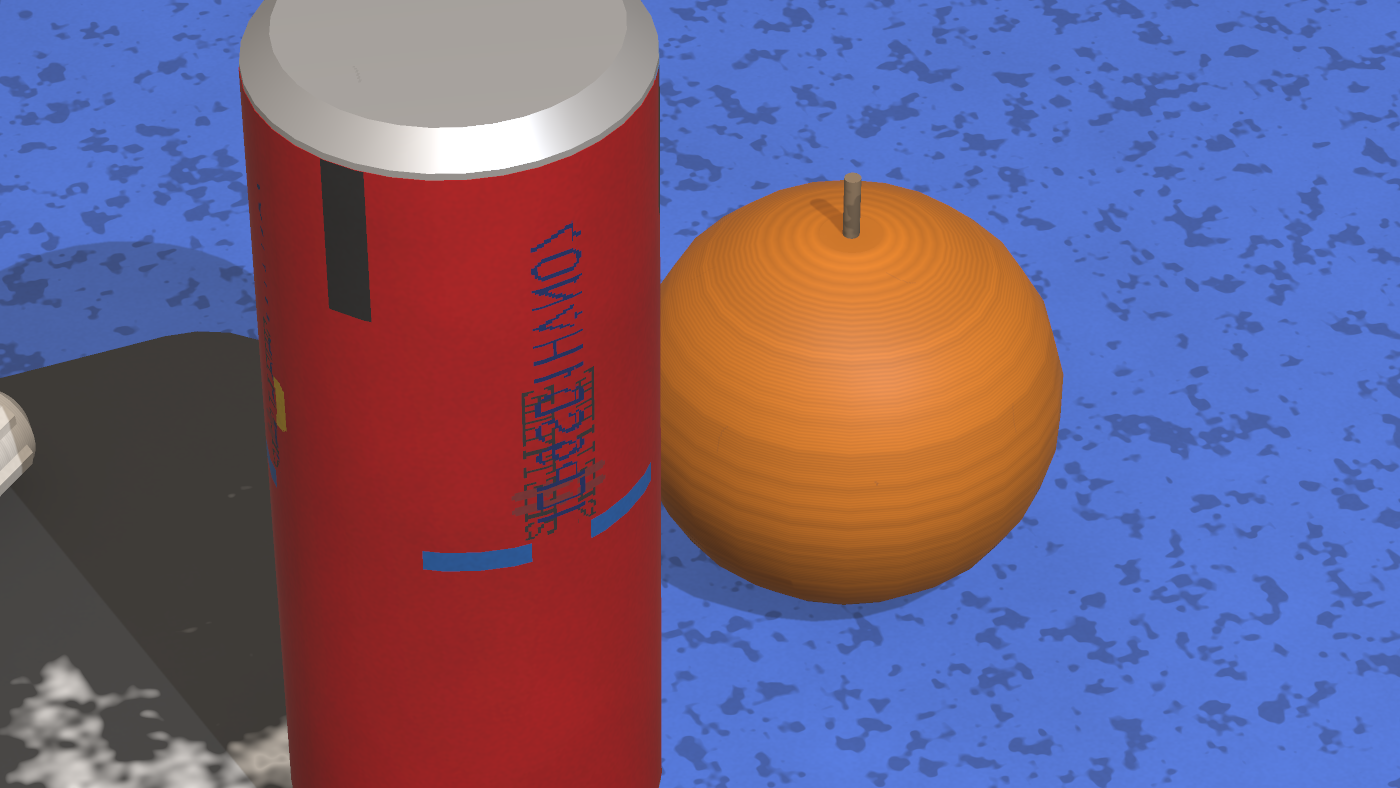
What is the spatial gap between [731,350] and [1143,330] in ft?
0.360

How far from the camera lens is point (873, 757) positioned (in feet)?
2.192

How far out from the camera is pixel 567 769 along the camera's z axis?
2.049ft

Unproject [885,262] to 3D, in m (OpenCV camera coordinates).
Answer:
(0.027, -0.019, 0.663)

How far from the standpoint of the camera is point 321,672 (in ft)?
2.032

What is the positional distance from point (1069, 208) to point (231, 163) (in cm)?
14.3

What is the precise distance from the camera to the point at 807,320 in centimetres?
65.8

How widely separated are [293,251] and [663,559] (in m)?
0.143

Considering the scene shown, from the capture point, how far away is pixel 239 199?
2.537 ft

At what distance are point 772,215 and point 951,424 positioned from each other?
1.70 inches

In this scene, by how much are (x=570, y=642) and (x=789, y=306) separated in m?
0.074

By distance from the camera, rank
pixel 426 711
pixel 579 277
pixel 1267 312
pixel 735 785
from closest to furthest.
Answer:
1. pixel 579 277
2. pixel 426 711
3. pixel 735 785
4. pixel 1267 312

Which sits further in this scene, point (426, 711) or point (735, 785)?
point (735, 785)

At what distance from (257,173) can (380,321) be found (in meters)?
0.025

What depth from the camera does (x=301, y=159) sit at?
1.845 feet

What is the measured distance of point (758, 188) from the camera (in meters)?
0.776

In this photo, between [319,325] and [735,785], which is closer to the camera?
[319,325]

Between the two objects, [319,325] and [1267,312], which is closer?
[319,325]

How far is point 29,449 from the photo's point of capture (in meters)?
0.703

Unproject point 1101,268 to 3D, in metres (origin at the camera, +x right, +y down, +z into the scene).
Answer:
(0.067, -0.021, 0.759)

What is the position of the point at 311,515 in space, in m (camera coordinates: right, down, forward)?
(-0.051, 0.016, 0.601)

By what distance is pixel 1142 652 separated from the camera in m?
0.686

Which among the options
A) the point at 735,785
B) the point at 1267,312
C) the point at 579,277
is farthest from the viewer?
the point at 1267,312
